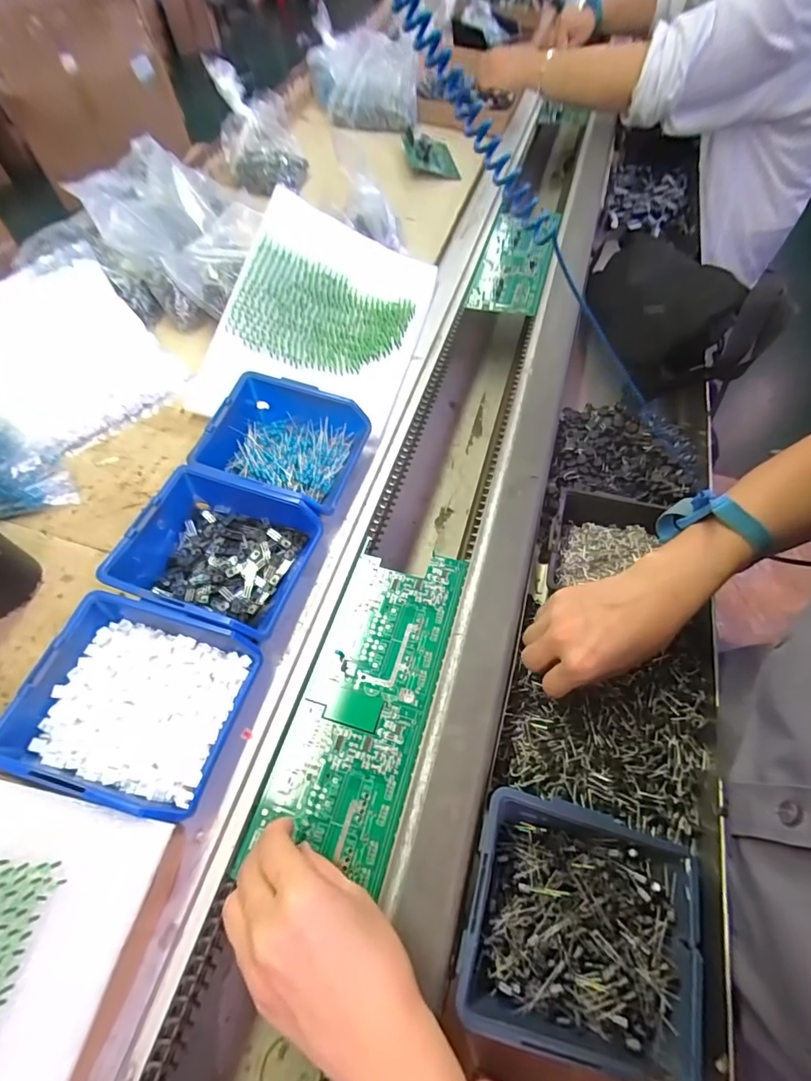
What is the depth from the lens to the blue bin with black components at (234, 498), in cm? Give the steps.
Edge pixels: (137, 517), (299, 577)
Real size across the line of sight: about 14.0 cm
Apparent size = sqrt((299 - 137)^2 + (577 - 517)^2) = 173 px
Focal length: about 470 px
Distance from the camera = focal length * real size / apparent size = 470 * 14.0 / 173 = 38.0 cm
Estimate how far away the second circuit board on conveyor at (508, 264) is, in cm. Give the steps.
Edge pixels: (507, 215), (473, 310)
Real size across the line of sight: about 14.3 cm
Apparent size = sqrt((507 - 473)^2 + (310 - 215)^2) = 101 px
Distance from the camera = focal length * real size / apparent size = 470 * 14.3 / 101 = 66.5 cm
